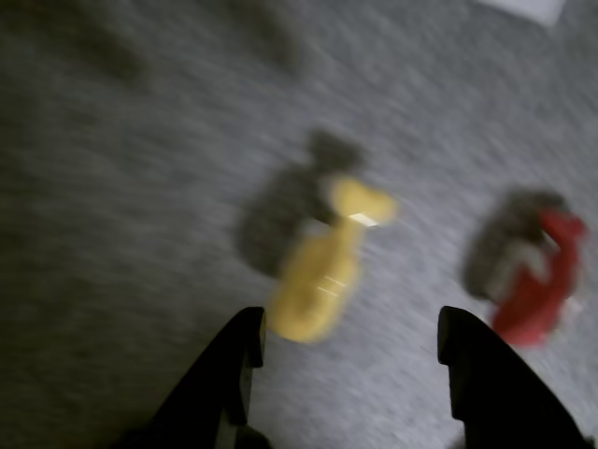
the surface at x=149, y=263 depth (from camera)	19.2 cm
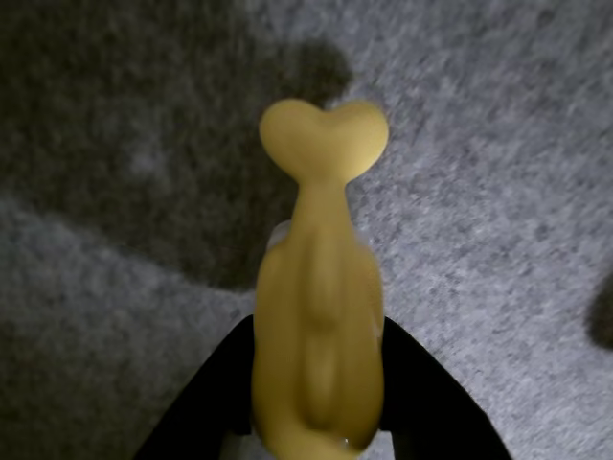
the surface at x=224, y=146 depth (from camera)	13.3 cm
